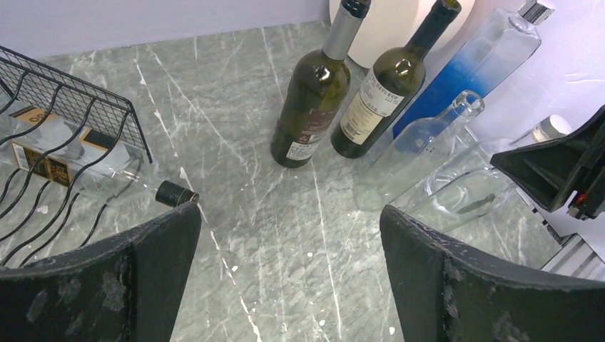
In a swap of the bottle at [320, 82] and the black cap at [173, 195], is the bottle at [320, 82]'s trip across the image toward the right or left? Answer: left
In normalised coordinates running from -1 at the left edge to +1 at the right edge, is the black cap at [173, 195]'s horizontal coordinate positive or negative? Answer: negative
